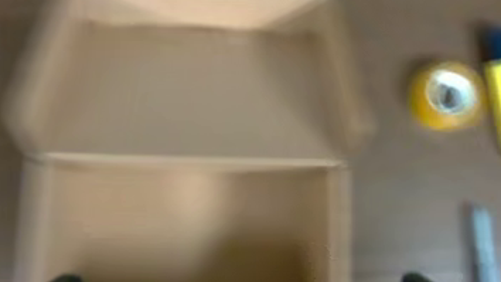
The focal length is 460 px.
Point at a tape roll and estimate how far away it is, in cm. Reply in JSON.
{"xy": [447, 87], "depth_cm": 39.4}
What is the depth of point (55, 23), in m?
0.31
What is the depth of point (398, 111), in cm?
40.4
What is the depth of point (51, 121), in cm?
29.4
